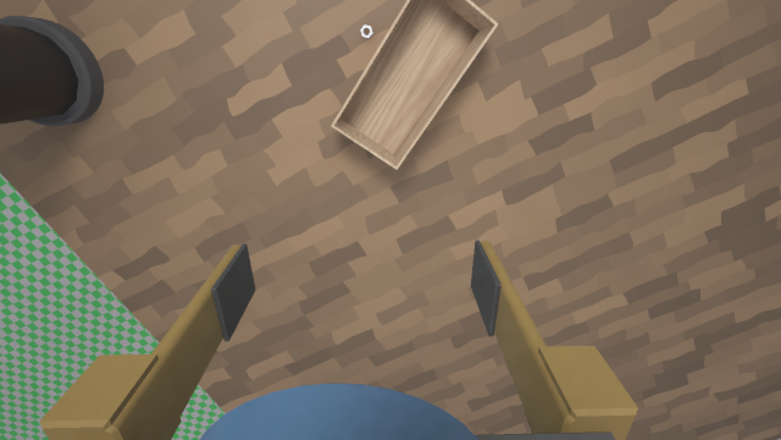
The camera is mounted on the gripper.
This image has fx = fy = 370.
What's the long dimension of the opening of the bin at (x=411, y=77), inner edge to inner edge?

around 5 in

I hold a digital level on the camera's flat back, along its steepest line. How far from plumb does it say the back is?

around 68 degrees

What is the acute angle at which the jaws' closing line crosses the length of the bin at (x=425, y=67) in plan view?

around 55 degrees

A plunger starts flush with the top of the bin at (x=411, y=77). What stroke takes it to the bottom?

around 2 in

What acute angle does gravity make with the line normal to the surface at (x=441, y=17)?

around 0 degrees

